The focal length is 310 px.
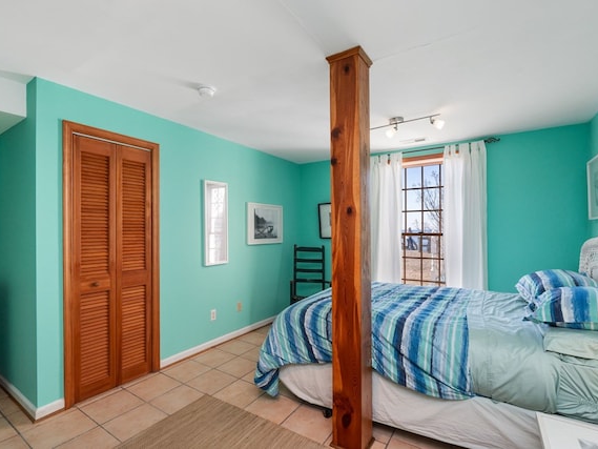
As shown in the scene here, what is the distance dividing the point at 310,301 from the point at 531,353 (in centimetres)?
142

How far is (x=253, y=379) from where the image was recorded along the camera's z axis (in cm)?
258

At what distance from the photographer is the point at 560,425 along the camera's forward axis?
1435mm

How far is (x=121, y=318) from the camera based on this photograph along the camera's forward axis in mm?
2532

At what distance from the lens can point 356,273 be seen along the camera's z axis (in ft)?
5.58

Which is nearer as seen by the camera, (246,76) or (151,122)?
(246,76)

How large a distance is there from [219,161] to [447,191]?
8.79ft

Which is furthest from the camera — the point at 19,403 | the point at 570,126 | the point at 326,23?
the point at 570,126

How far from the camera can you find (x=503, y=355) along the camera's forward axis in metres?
1.71

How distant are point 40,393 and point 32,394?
0.12 m

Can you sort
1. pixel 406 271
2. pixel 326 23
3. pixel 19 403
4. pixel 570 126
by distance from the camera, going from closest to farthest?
1. pixel 326 23
2. pixel 19 403
3. pixel 570 126
4. pixel 406 271

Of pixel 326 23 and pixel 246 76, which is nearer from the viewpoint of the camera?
pixel 326 23

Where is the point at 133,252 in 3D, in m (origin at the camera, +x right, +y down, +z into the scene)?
(-1.45, 0.25, 2.63)

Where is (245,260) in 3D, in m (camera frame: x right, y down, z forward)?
(-0.68, 0.45, 3.83)

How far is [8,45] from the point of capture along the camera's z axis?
67.3 inches

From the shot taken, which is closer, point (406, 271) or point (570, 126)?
point (570, 126)

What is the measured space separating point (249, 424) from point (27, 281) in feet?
6.17

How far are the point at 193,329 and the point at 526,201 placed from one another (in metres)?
3.77

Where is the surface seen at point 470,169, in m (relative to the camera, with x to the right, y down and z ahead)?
(1.95, -0.62, 3.54)

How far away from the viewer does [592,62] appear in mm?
1997

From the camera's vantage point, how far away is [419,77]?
7.08ft

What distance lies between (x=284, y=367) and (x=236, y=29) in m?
2.26

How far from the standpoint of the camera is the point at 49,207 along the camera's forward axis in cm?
212
